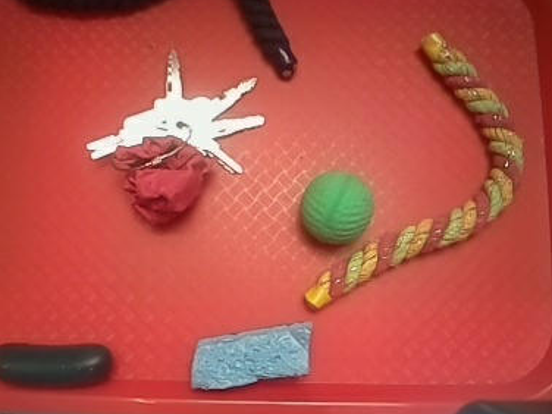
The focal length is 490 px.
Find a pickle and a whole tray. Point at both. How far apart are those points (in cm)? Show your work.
Pickle: at (47, 364), depth: about 26.4 cm
Whole tray: at (298, 110), depth: about 29.8 cm
Difference across the image: about 20.7 cm
Depth difference = 29.8 - 26.4 = 3.4 cm
Total distance = sqrt(difference across the image^2 + depth difference^2) = sqrt(20.7^2 + 3.4^2) = 21.0 cm
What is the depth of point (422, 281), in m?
0.288
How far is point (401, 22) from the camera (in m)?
0.302
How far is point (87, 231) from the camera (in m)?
0.295
